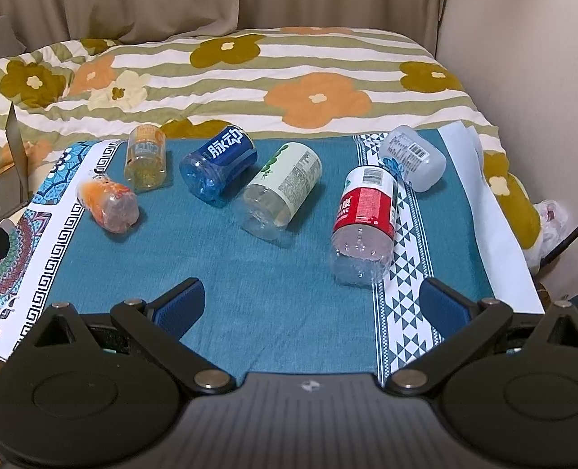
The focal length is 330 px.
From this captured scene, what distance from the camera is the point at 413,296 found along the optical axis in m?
0.332

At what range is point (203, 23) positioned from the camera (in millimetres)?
1213

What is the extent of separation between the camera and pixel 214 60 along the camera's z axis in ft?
3.359

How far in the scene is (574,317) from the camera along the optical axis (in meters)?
0.065

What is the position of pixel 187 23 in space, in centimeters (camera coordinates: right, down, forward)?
(-46.4, -91.5, 122.2)

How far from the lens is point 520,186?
1.882 feet

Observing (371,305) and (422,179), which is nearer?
(371,305)

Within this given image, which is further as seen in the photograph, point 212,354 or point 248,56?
point 248,56

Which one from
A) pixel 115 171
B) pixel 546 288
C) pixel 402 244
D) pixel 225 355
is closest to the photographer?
pixel 225 355

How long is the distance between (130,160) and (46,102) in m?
1.022

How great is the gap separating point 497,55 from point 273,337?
3.601ft

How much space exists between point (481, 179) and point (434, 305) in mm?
308

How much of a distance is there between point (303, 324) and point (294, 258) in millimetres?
78

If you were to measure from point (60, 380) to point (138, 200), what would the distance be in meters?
0.418

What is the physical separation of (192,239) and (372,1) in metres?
1.375

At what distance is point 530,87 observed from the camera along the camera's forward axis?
0.707 metres

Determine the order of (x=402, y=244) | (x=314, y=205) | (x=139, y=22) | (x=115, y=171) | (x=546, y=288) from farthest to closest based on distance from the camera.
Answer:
1. (x=139, y=22)
2. (x=546, y=288)
3. (x=115, y=171)
4. (x=314, y=205)
5. (x=402, y=244)

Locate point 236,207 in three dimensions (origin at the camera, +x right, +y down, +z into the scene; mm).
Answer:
(-66, -32, 413)

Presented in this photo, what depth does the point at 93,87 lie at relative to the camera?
1023mm

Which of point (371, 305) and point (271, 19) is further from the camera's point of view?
point (271, 19)

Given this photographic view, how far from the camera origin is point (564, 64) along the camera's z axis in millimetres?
545

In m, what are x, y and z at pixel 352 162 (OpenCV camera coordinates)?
(0.088, -0.100, 0.454)

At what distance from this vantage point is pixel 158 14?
3.887 feet
